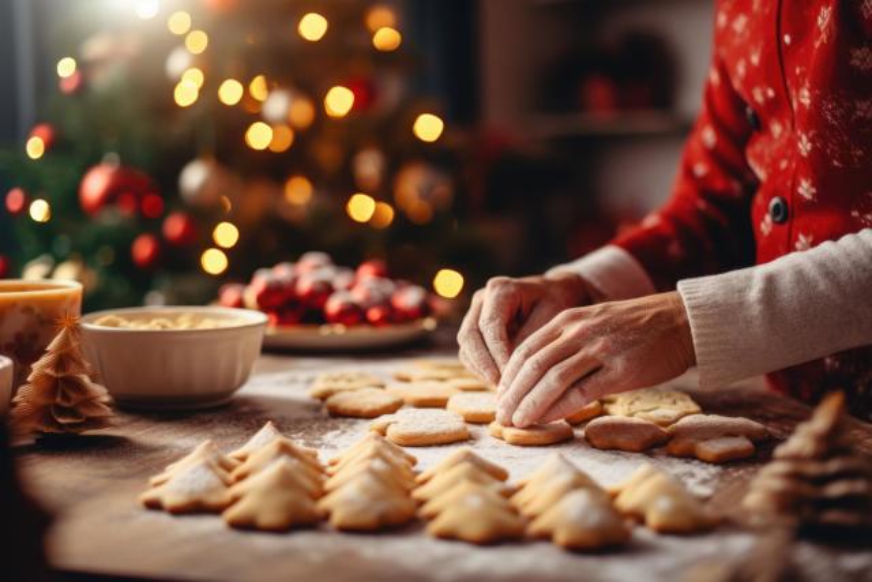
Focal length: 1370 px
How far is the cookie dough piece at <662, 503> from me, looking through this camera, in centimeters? 90
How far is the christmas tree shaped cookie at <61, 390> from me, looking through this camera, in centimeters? 107
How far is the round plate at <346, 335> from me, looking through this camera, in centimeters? 143
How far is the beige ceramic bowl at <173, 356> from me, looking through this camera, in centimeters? 116
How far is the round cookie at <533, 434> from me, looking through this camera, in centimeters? 108
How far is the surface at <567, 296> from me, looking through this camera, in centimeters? 133
